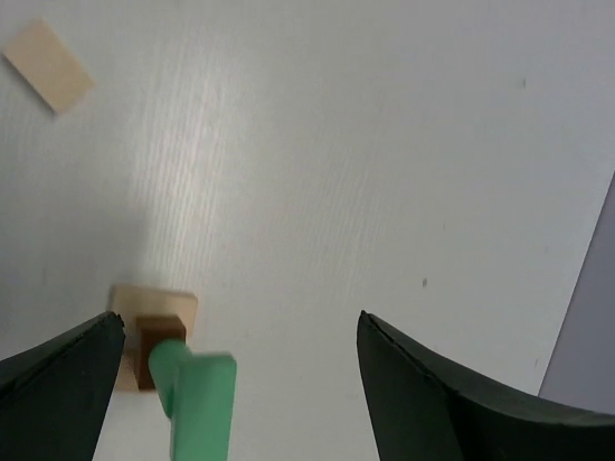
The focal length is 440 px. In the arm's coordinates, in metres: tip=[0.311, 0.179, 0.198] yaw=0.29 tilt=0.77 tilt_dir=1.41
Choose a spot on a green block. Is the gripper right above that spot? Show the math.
Green block: at (194, 383)
Where the gripper would land: (150, 248)
Gap right in the picture ≈ 0.000 m
Gap up in the picture ≈ -0.052 m
Picture right, in the arm's axes = (cos(yaw), sin(yaw)) = (cos(0.29), sin(0.29)) = (0.958, 0.286)
Picture up, in the arm's axes = (-sin(yaw), cos(yaw)) = (-0.286, 0.958)
Move = gap right · picture right + gap up · picture up = 0.000 · (0.958, 0.286) + (-0.052) · (-0.286, 0.958) = (0.015, -0.050) m
Goal = tip + move = (0.311, 0.179) + (0.015, -0.050) = (0.326, 0.129) m
Distance to move = √(0.015² + (-0.050)²) = 0.052 m
Lined up (within 0.02 m)? 0.052 ≥ 0.02, so no
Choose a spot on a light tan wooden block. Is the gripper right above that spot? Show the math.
Light tan wooden block: at (37, 53)
Where the gripper would land: (150, 248)
Gap right in the picture ≈ -0.063 m
Gap up in the picture ≈ 0.120 m
Picture right, in the arm's axes = (cos(yaw), sin(yaw)) = (cos(0.29), sin(0.29)) = (0.958, 0.286)
Picture up, in the arm's axes = (-sin(yaw), cos(yaw)) = (-0.286, 0.958)
Move = gap right · picture right + gap up · picture up = -0.063 · (0.958, 0.286) + 0.120 · (-0.286, 0.958) = (-0.095, 0.097) m
Goal = tip + move = (0.311, 0.179) + (-0.095, 0.097) = (0.216, 0.276) m
Distance to move = √((-0.095)² + 0.097²) = 0.136 m
Lined up (within 0.02 m)? 0.136 ≥ 0.02, so no
